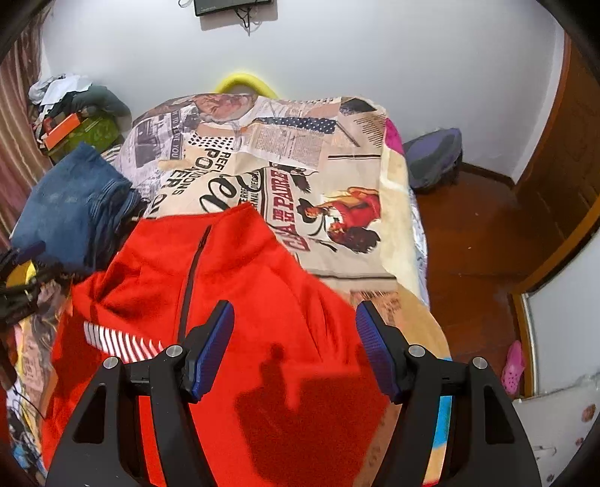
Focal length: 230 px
Depth-wise, the point at (x=187, y=106) or the point at (x=315, y=443): which comes first?
point at (x=315, y=443)
Depth-wise, the point at (x=133, y=180) or the point at (x=387, y=360): which comes first?
point at (x=387, y=360)
Depth-wise, the point at (x=213, y=345) or the point at (x=237, y=438): which comes first?
point at (x=213, y=345)
What's the distance from my viewpoint to the point at (x=463, y=339)? Report lengths in centimetres.
68.7
